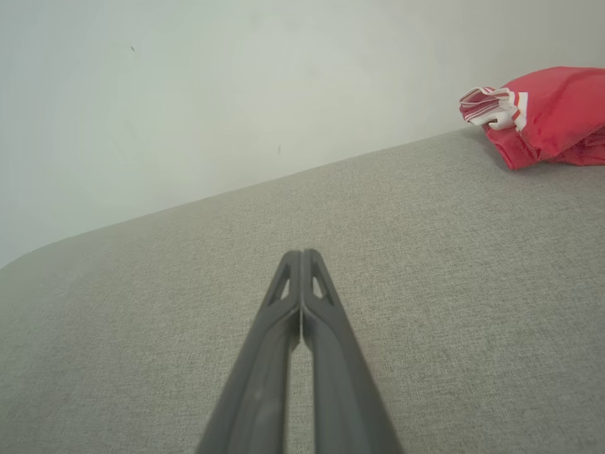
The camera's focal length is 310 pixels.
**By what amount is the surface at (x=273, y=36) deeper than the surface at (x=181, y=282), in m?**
0.278 m

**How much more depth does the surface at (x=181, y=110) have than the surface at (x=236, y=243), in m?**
0.310 m

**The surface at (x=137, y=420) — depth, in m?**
0.175 m

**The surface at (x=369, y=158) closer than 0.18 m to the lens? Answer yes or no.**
no

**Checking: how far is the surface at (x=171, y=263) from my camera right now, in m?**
0.306 m

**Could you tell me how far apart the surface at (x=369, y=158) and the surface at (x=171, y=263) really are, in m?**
0.282 m

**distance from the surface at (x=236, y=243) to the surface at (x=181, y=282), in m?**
0.063 m

